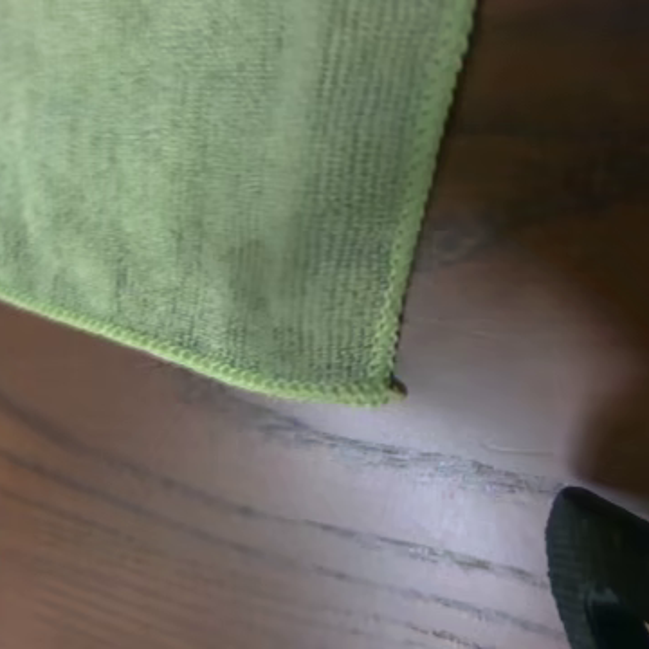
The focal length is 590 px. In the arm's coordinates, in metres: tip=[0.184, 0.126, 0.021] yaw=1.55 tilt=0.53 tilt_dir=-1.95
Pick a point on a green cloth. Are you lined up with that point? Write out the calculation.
Green cloth: pixel (143, 163)
Where the gripper would land: (342, 447)
Error right in the picture ≈ -0.049 m
Error up in the picture ≈ 0.060 m
Picture right, in the arm's axes = (cos(yaw), sin(yaw)) = (cos(1.55), sin(1.55)) = (0.021, 1.000)
Picture up, in the arm's axes = (-sin(yaw), cos(yaw)) = (-1.000, 0.021)
Move = error right × picture right + error up × picture up = -0.049 × (0.021, 1.000) + 0.060 × (-1.000, 0.021) = (-0.061, -0.048) m
New position = tip + move = (0.184, 0.126) + (-0.061, -0.048) = (0.123, 0.078) m
Length of the move = √((-0.061)² + (-0.048)²) = 0.078 m
Lined up (within 0.02 m)? 0.078 ≥ 0.02, so no
